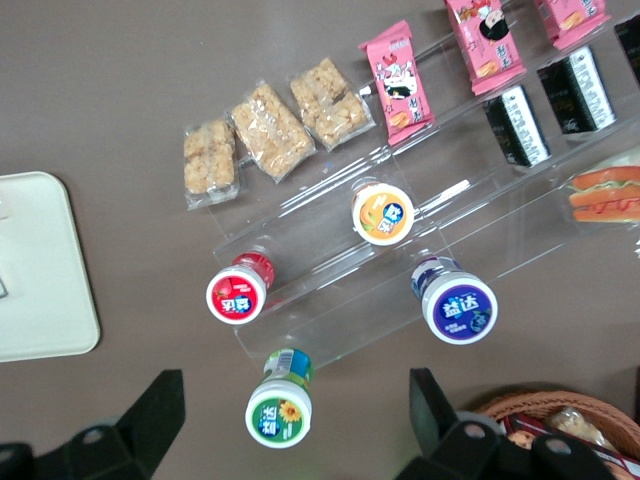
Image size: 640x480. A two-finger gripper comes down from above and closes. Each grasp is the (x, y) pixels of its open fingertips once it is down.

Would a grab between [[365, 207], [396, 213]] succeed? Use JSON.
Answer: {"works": false, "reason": "too_narrow"}

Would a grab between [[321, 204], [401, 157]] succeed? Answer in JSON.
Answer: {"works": false, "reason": "slips"}

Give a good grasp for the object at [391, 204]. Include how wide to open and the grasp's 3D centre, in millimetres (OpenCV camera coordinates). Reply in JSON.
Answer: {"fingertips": [[350, 238], [409, 184]], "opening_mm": 77, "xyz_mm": [54, -28, 375]}

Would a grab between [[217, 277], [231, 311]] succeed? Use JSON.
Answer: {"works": false, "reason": "too_narrow"}

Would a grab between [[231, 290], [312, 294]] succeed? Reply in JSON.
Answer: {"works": false, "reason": "finger_hits_object"}

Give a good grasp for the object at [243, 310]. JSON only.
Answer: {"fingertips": [[213, 264], [272, 310]]}

